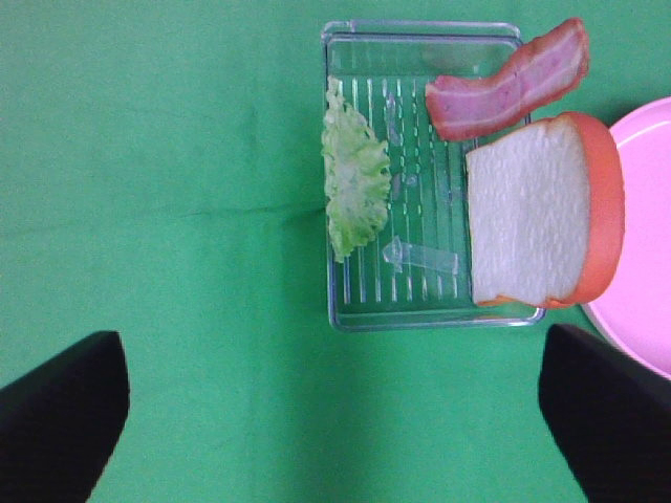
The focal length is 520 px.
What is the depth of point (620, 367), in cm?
9.6
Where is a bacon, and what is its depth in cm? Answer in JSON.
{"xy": [546, 68], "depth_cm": 31.3}
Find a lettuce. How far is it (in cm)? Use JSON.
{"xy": [358, 186], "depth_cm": 36.2}
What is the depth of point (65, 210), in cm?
34.1
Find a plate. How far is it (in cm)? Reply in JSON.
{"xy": [630, 314], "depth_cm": 37.0}
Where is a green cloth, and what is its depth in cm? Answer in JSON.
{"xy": [161, 168], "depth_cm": 35.2}
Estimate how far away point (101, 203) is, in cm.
34.5
